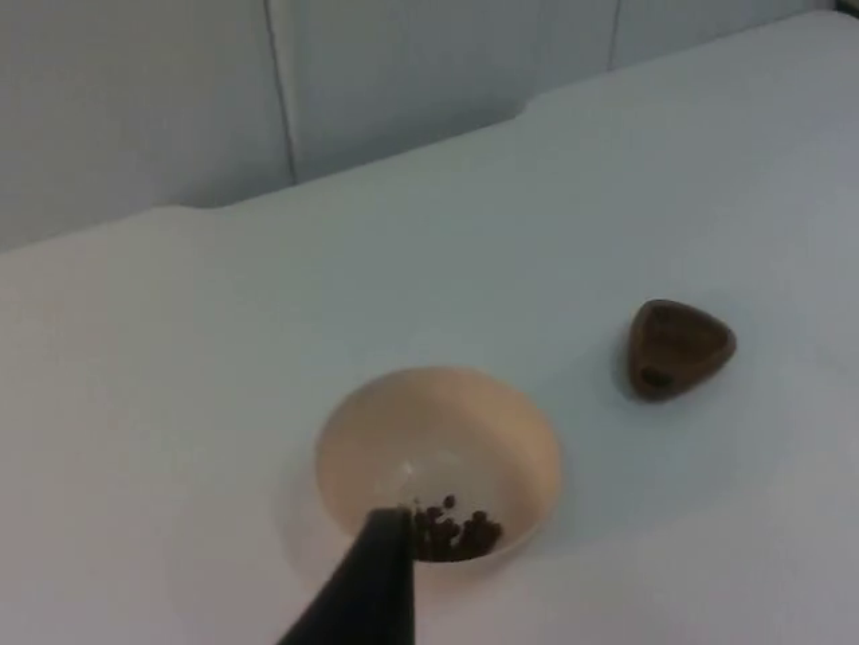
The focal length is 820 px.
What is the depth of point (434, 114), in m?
0.880
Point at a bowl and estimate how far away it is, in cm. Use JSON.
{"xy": [422, 436], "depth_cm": 55.1}
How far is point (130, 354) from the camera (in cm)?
64.1
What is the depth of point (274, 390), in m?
0.614
